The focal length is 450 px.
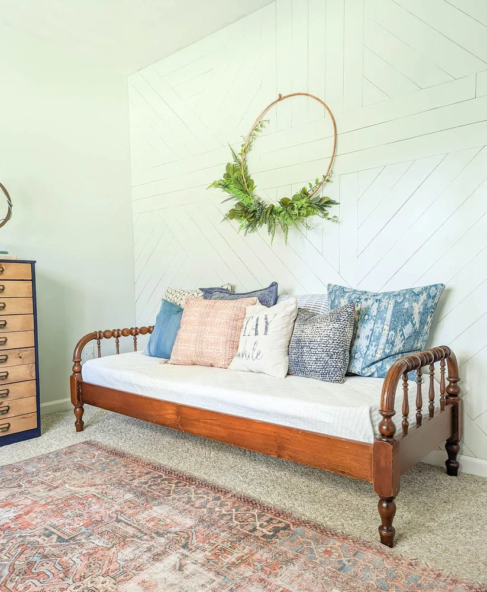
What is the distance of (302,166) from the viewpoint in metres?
2.87

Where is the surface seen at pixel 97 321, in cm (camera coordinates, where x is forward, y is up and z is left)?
(377, -21, 121)

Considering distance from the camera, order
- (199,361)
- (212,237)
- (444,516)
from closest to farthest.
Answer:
(444,516), (199,361), (212,237)

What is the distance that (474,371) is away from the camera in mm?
2219

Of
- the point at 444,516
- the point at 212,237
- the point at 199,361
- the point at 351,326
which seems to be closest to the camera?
the point at 444,516

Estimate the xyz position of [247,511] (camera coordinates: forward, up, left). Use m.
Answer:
(1.81, -0.86, -0.01)

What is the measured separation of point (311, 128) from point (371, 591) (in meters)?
2.42

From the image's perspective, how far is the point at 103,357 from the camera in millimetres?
3000

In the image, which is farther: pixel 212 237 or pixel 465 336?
pixel 212 237

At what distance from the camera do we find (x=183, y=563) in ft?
4.79

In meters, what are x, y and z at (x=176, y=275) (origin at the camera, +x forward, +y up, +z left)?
(3.71, 0.17, 0.55)

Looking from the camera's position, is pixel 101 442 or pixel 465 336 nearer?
pixel 465 336

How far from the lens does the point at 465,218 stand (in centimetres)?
224

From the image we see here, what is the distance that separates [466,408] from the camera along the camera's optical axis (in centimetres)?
224

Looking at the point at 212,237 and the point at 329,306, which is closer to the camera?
the point at 329,306

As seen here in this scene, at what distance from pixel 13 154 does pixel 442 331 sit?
3055 millimetres

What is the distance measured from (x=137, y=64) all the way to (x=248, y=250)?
196cm

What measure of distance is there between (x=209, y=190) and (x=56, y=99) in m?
1.40

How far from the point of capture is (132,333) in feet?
11.0

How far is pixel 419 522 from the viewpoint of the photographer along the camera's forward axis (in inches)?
67.9

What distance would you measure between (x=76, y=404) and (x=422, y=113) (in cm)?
268

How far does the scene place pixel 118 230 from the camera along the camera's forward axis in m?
3.94

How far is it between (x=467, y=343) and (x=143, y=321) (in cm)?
265
